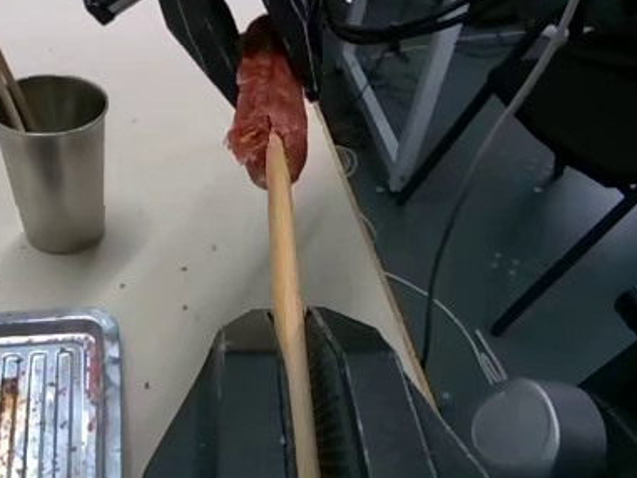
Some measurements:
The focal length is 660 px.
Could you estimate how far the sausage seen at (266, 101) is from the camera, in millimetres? 184
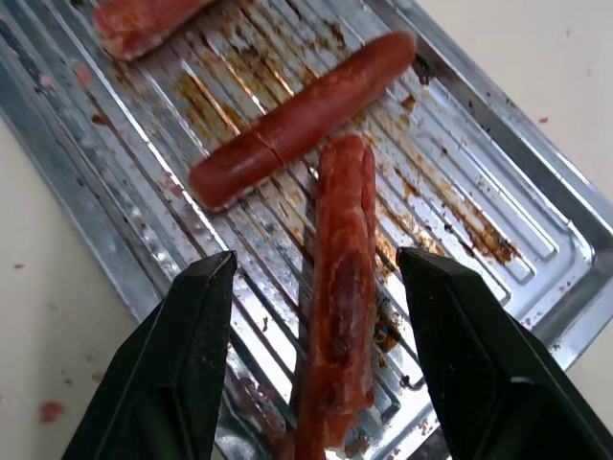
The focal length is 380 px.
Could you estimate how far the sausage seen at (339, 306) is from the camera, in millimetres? 99
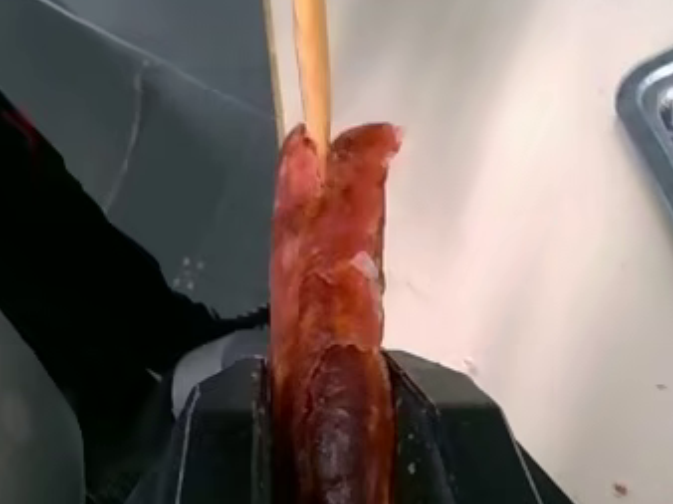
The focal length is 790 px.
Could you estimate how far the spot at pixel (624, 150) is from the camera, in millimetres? 283
